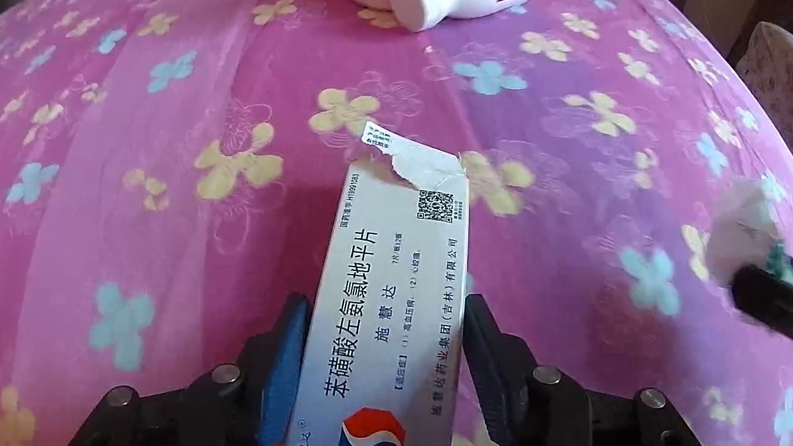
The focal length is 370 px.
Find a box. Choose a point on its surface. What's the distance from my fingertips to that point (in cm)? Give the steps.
Where the fingertips would meet: pixel (384, 312), depth ≈ 13.1 cm
Box: pixel (378, 378), depth ≈ 9.8 cm
Forward = object depth − fingertip depth = 9.8 − 13.1 = -3.3 cm
Right of the fingertips ≈ -0.2 cm
Down from the fingertips ≈ 1.1 cm
Distance = √(forward² + right² + down²) = √((-3.3)² + (-0.2)² + 1.1²) = 3.5 cm
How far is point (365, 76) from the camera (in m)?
0.20
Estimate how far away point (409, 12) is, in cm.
22.0
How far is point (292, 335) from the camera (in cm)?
9.6
